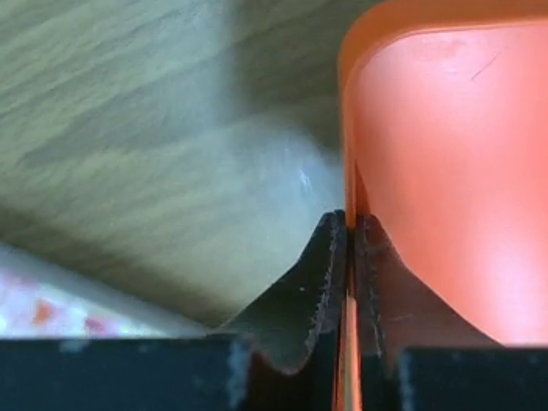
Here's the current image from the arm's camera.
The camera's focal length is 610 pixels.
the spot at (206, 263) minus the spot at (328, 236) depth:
67 mm
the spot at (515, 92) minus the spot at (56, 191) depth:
-45 mm
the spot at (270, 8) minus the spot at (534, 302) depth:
-30 mm
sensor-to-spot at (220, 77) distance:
155 mm
